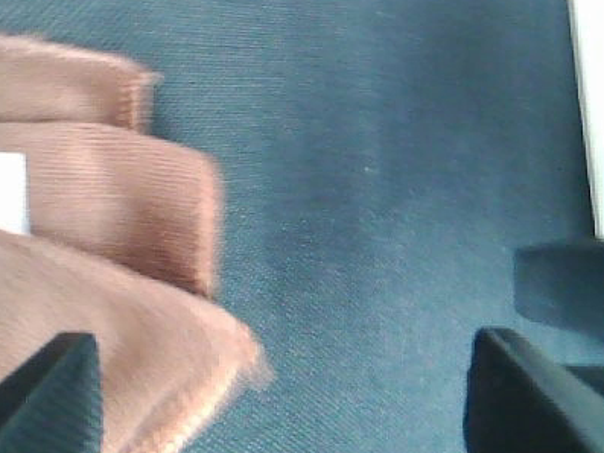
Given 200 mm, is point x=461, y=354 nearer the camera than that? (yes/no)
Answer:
No.
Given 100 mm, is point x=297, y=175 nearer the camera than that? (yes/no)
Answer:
No.
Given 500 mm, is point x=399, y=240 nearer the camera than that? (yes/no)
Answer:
Yes.
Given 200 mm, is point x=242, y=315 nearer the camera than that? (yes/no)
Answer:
No.
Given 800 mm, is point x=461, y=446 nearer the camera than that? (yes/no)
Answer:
Yes.
